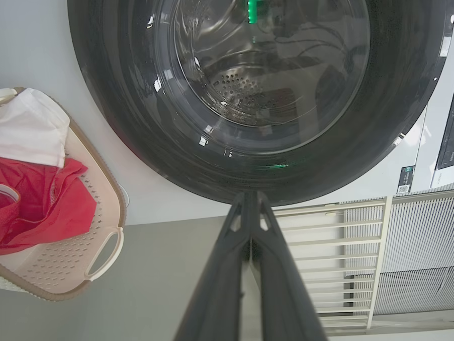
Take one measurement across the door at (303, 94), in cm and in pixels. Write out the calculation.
Physical size ≈ 49.2 cm
Opposite edges: (92, 94), (430, 94)
Size in the image = 430 - 92 = 338 px
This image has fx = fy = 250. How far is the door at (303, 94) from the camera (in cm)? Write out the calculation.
Distance = focal length * physical size / size in the image = 250 * 49.2 / 338 = 36.4 cm
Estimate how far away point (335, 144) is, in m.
0.408
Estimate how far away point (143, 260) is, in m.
0.776
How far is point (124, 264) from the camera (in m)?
0.695
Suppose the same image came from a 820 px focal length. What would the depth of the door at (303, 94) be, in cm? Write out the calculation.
Distance = focal length * physical size / size in the image = 820 * 49.2 / 338 = 119.4 cm
